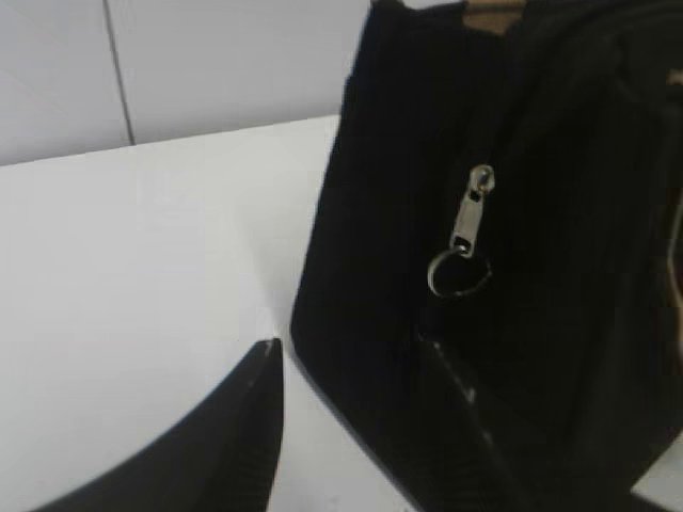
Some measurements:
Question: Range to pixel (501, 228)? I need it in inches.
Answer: about 7 in

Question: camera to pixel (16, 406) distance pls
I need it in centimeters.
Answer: about 25 cm

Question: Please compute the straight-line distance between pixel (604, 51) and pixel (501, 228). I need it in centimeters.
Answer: about 6 cm

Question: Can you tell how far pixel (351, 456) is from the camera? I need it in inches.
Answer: about 9 in

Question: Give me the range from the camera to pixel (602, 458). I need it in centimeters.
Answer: about 18 cm

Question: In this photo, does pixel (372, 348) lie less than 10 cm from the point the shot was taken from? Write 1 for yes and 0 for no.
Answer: 0

